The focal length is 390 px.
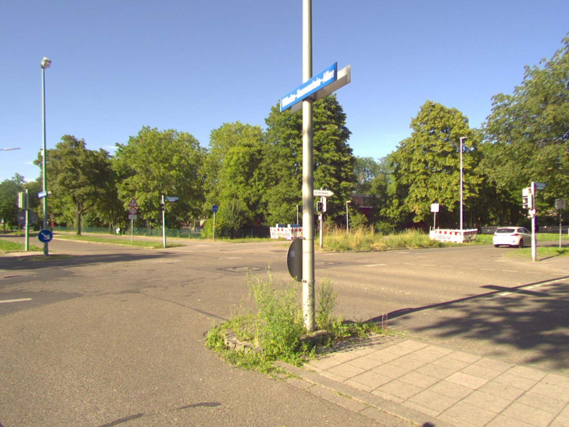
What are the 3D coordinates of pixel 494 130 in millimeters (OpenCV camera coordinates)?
(11947, -4587, 22165)

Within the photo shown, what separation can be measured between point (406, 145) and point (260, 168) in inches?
856

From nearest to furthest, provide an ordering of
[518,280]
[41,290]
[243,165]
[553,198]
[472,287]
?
[41,290]
[472,287]
[518,280]
[553,198]
[243,165]

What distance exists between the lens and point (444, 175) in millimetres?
51627

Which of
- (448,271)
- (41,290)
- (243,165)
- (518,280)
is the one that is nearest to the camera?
(41,290)

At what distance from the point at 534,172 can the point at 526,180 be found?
4398mm

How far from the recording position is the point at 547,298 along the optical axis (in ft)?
26.6

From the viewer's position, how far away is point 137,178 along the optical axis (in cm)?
4484

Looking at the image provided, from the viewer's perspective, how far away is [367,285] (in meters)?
9.76

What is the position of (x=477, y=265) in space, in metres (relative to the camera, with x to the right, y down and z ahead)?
(7.98, 2.09, 16.11)

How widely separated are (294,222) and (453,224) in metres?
29.4

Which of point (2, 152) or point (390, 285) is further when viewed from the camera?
point (2, 152)

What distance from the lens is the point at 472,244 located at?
3234 centimetres

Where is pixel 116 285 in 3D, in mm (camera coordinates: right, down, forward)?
(-4237, 1761, 9947)

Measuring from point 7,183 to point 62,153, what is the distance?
1860 inches

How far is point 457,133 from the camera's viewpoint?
51.4 metres

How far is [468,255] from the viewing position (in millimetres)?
22927

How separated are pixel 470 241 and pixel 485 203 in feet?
82.7

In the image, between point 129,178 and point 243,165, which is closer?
point 243,165

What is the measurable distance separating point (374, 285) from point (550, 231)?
77.2 m

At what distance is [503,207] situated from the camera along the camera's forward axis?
6493 centimetres

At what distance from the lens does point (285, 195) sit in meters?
43.3

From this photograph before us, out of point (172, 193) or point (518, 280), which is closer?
point (518, 280)
